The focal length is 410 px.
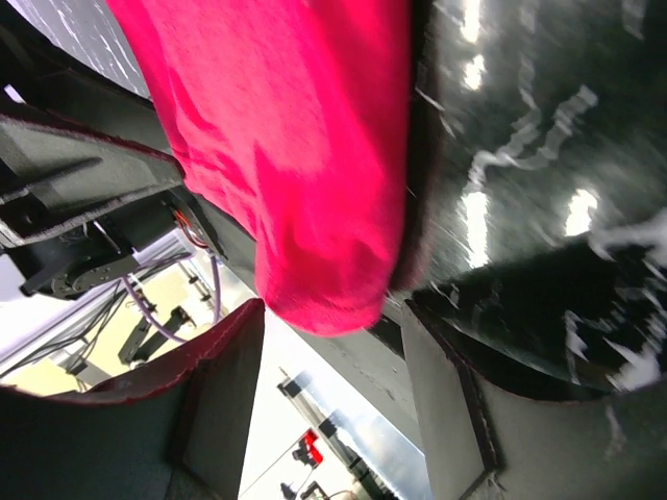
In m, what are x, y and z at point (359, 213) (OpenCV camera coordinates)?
(0.006, -0.011, 0.107)

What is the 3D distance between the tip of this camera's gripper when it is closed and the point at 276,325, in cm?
33.5

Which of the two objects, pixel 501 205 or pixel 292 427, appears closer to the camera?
pixel 501 205

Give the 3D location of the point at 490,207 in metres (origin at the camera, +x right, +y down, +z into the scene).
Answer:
(0.032, -0.010, 0.086)

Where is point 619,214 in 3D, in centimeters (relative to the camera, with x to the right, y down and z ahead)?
(4.5, -0.6, 6.5)

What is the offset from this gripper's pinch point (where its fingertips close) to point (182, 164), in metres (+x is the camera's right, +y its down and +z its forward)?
(-0.074, -0.063, 0.049)

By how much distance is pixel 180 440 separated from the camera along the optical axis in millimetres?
72

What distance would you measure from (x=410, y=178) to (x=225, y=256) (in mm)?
334

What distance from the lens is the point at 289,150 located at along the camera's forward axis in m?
0.124

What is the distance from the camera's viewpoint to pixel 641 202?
0.199ft

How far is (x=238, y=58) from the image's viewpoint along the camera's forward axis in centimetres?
11.4

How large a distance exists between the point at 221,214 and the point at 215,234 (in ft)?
0.263

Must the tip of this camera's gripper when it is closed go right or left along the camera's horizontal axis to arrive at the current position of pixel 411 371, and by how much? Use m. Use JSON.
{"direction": "right", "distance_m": 0.027}

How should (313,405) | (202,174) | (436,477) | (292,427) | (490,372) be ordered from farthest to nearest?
(292,427) → (313,405) → (202,174) → (436,477) → (490,372)

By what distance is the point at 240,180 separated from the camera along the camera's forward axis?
17.4 centimetres

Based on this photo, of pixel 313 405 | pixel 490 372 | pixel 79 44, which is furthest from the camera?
pixel 313 405

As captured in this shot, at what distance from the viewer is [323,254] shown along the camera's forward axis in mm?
129

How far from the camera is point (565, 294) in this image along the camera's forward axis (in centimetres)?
8.5

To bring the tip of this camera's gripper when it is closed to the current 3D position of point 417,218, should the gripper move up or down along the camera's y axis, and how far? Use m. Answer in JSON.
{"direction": "up", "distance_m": 0.029}

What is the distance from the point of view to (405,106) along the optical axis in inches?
3.27

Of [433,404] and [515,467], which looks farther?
[433,404]

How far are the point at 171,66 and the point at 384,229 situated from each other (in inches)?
4.22

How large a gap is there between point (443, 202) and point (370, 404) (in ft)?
0.846

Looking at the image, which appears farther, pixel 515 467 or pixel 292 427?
pixel 292 427

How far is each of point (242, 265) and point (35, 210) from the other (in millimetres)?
185

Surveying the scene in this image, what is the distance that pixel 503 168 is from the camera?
0.252ft

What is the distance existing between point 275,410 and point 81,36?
8.329ft
